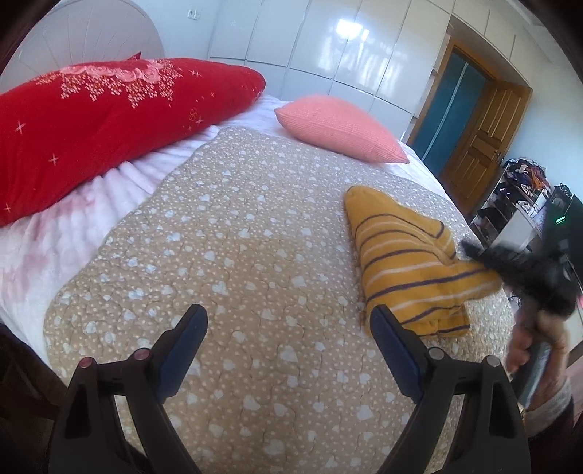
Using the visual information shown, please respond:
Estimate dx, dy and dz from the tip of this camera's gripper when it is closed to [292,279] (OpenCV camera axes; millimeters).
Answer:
(4, 7, 141)

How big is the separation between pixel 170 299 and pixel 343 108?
2.193ft

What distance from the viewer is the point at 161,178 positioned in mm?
340

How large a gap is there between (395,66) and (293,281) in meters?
2.226

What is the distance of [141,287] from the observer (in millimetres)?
201

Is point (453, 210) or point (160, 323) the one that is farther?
point (453, 210)

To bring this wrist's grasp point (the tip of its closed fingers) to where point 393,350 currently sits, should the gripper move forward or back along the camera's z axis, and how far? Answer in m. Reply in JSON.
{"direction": "back", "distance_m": 0.052}

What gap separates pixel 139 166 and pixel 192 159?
11.5cm

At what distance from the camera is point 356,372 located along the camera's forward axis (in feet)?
0.653

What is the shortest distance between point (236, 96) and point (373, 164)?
19.83 inches

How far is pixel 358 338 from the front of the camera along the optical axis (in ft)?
0.750

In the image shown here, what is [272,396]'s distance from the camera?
16.5 cm

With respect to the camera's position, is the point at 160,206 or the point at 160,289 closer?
the point at 160,289

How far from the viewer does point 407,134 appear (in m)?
2.277

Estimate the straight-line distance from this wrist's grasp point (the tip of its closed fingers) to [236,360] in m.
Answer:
0.098

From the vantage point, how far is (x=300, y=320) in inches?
9.15

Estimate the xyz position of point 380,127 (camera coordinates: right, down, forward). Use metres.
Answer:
(0.285, -0.364, 0.585)

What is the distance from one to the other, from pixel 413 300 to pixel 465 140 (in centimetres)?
337.3

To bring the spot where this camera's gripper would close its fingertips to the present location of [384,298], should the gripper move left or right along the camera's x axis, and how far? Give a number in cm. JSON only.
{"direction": "right", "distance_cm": 10.4}

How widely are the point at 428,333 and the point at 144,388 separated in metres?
0.289

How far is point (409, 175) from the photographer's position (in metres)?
0.721

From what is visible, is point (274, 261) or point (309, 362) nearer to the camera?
point (309, 362)

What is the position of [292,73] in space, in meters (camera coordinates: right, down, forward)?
(0.031, -1.559, 1.612)

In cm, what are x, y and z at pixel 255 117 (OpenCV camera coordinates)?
(-13.0, -48.9, 76.0)

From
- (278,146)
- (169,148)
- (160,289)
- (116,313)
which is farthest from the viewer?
(278,146)

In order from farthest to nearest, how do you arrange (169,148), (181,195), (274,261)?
1. (169,148)
2. (181,195)
3. (274,261)

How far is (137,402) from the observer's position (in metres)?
0.043
